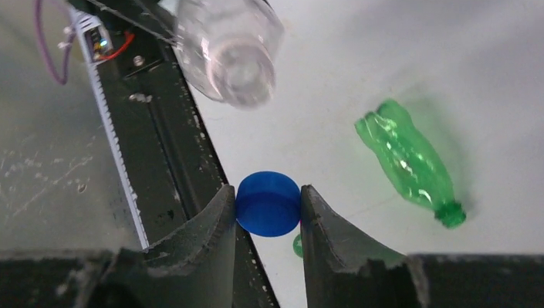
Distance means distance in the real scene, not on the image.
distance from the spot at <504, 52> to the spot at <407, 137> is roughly 7.8 inches
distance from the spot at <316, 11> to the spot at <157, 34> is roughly 12.3 inches
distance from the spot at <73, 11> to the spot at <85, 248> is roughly 15.1 inches
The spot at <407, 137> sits 14.2 inches from the camera.
